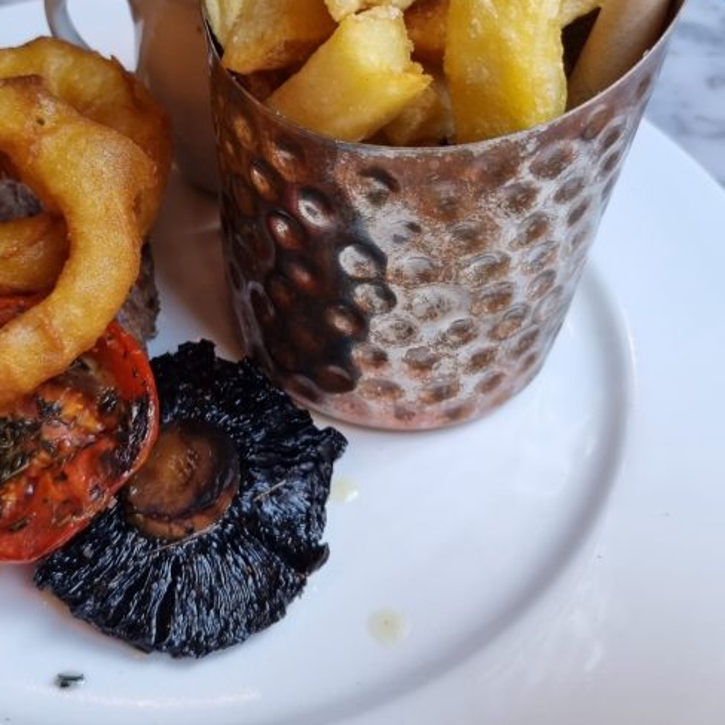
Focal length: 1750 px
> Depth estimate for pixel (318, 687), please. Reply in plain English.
Roughly 35.7 cm from the viewpoint.
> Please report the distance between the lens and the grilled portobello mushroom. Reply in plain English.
About 37.1 cm from the camera.
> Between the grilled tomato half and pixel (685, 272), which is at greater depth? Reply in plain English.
Pixel (685, 272), by depth.
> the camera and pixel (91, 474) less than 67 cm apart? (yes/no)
yes
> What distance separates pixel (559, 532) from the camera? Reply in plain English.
It's about 38.5 cm away.
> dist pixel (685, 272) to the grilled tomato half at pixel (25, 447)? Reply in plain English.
Around 17.5 cm.
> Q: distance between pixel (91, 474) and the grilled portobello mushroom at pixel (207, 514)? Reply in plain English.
About 2.6 cm apart.
